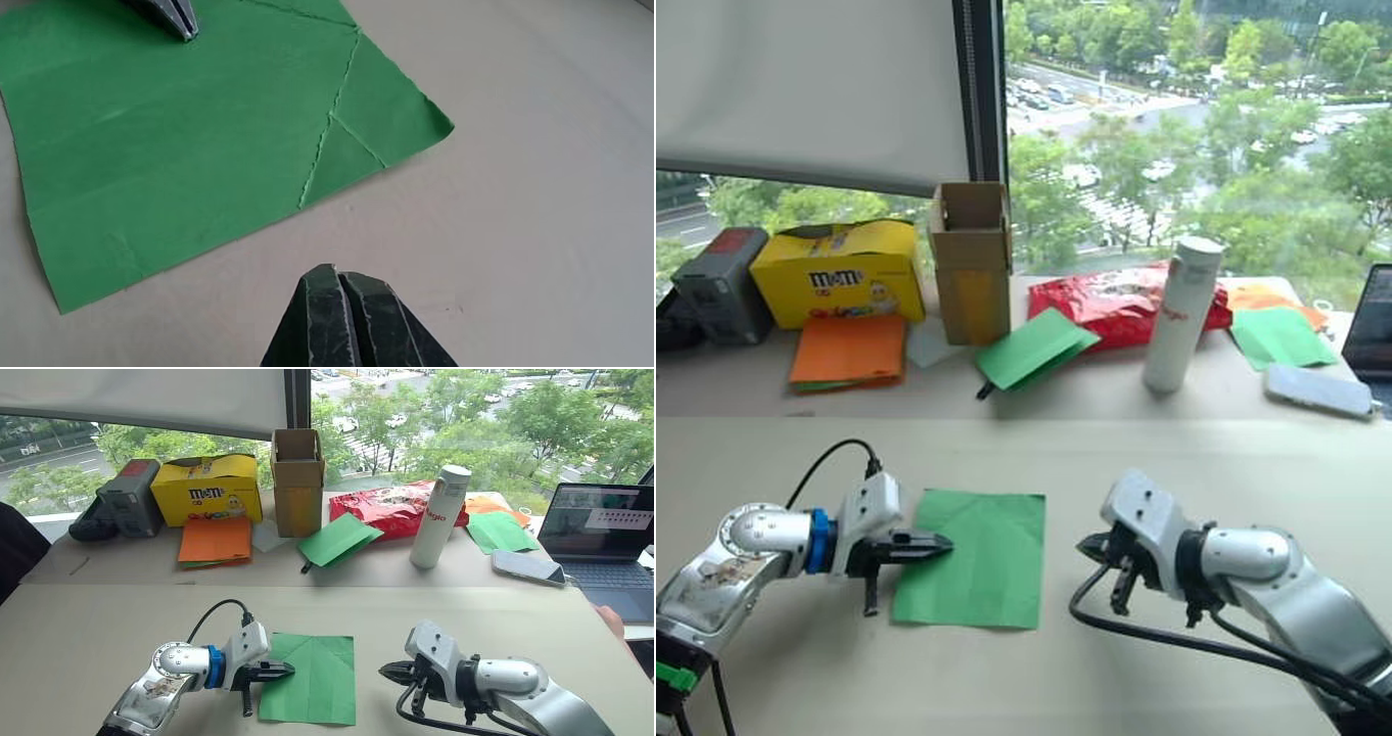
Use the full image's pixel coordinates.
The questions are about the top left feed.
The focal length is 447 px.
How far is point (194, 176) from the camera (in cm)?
15.8
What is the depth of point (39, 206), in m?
0.147
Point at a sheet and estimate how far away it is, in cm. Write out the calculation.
Location: (174, 129)
Edges: (19, 170), (356, 23)
Span in pixels = √((356 − 19)² + (170 − 23)²) = 368 px
Actual span ≈ 14.6 cm
Depth = focal length × actual span / span in pixels = 447 × 14.6 / 368 = 17.7 cm
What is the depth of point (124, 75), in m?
0.181
